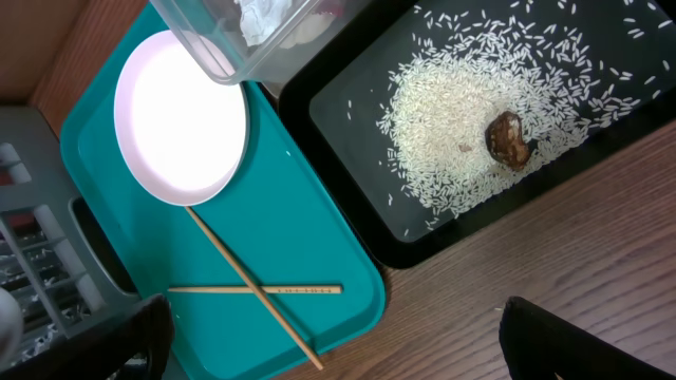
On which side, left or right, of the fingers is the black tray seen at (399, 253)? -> Right.
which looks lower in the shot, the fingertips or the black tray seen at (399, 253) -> The fingertips.
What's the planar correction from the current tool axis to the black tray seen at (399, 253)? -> 5.7 centimetres to the right; 11.1 centimetres down.
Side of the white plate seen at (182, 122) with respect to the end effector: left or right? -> Left.
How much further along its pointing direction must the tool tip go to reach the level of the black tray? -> 18.6 centimetres.
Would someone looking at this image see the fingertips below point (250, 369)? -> No.
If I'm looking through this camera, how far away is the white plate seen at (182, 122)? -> 38.7 centimetres.
